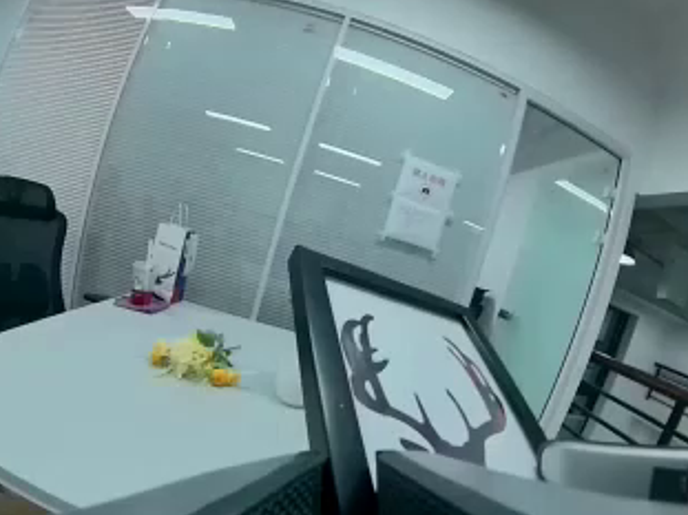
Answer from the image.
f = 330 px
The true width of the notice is 0.34 meters.
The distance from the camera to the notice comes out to 1.74 meters.
